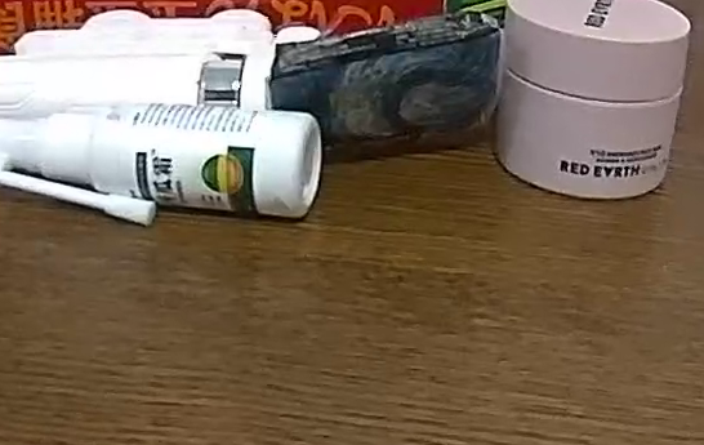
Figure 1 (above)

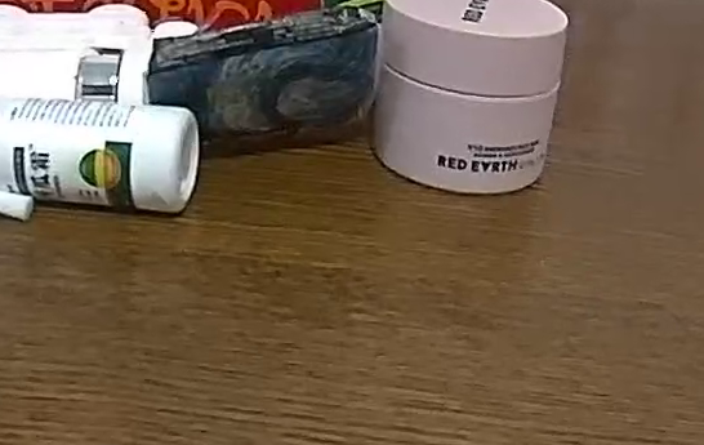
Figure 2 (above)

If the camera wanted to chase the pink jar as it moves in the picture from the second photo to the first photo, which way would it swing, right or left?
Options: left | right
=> right
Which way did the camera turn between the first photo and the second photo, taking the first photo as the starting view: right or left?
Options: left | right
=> right
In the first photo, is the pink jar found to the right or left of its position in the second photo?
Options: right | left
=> right
